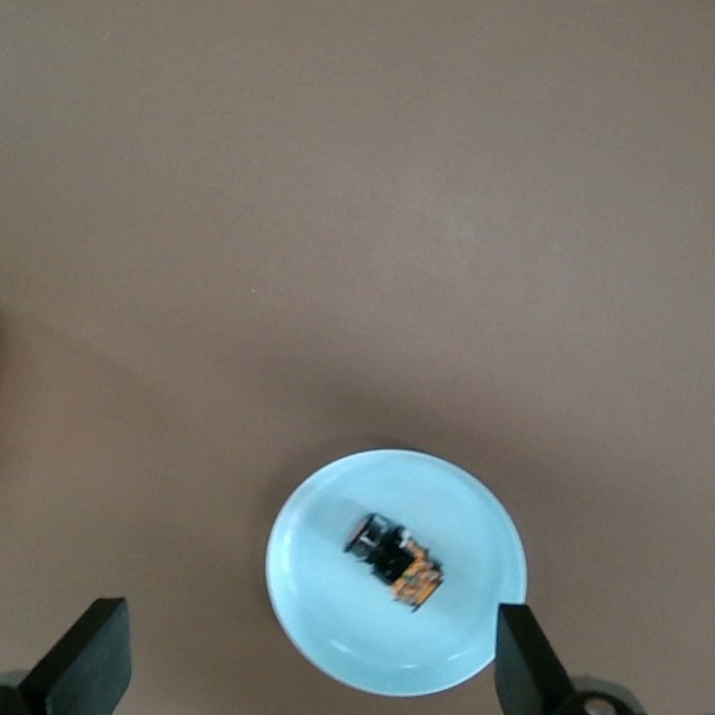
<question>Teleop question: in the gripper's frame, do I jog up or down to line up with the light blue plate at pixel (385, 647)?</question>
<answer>down</answer>
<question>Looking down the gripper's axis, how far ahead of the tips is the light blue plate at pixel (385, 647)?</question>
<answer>about 28.6cm</answer>
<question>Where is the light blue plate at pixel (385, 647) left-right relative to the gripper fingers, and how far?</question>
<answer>right: 3.3cm</answer>
